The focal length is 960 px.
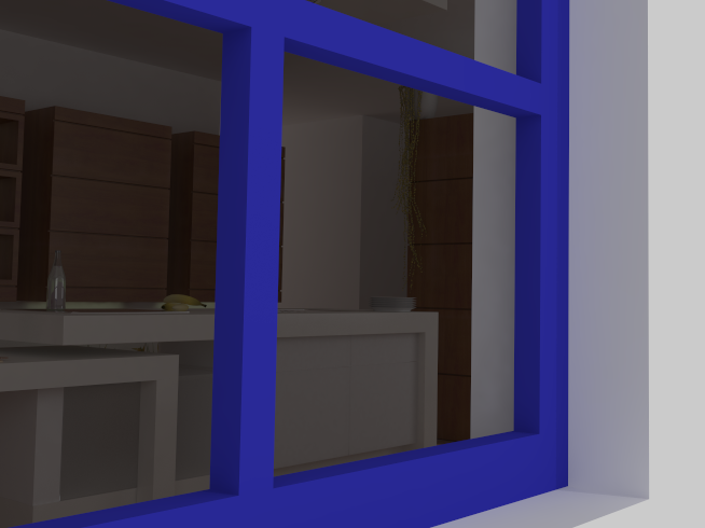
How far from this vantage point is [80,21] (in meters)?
5.76

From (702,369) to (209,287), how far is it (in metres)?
5.96

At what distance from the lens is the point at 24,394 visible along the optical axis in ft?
11.1

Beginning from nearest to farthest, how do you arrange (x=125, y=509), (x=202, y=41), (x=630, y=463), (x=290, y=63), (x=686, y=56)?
(x=125, y=509) < (x=630, y=463) < (x=686, y=56) < (x=202, y=41) < (x=290, y=63)

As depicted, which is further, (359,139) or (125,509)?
(359,139)

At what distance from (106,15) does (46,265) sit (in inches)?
60.9

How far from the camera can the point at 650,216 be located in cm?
91

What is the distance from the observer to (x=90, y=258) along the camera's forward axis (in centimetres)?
606

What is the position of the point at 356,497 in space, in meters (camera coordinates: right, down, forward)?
(0.00, 0.17, 0.71)

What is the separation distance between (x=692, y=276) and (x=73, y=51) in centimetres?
601

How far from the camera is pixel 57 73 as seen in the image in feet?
20.6

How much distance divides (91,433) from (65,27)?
3305 millimetres

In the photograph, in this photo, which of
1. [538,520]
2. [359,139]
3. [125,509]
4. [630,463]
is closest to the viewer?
[125,509]

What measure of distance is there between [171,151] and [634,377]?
621cm

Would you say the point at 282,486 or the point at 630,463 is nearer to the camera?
the point at 282,486

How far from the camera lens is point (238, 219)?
0.63 metres

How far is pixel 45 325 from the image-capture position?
331 centimetres

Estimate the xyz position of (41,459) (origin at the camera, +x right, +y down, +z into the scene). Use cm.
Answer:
(-107, 67, 334)

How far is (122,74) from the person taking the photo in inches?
263

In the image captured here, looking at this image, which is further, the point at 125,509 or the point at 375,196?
the point at 375,196

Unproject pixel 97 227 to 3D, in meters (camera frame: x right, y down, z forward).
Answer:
(-1.62, -0.23, 6.10)

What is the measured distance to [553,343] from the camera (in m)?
0.93

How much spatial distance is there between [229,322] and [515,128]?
0.43 m
